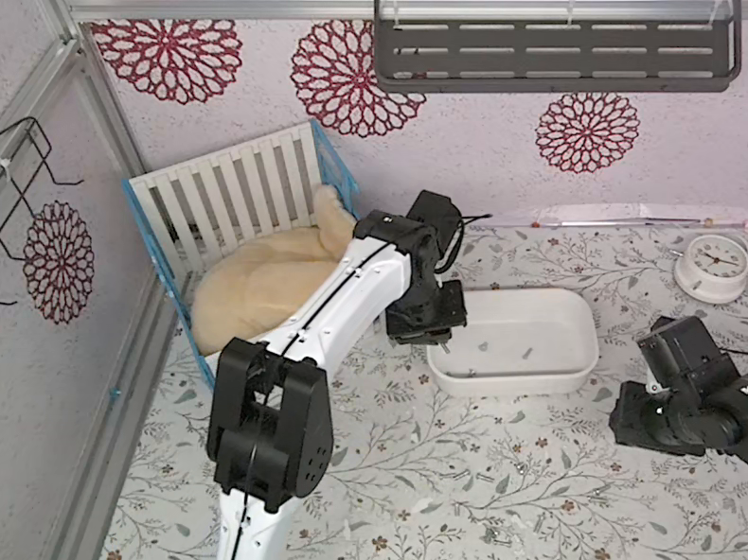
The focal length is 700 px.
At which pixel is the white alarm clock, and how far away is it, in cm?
(714, 267), 112.9 cm
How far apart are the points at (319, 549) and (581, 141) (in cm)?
74.7
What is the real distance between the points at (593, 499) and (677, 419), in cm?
28.1
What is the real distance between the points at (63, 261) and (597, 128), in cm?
82.6
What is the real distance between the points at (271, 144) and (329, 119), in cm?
10.8
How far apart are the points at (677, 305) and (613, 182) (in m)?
0.250
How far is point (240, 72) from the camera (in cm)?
105.4
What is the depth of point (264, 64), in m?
1.040
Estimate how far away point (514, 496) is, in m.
0.932
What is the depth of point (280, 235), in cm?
119.2
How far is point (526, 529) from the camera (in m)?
0.902
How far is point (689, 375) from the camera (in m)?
0.641
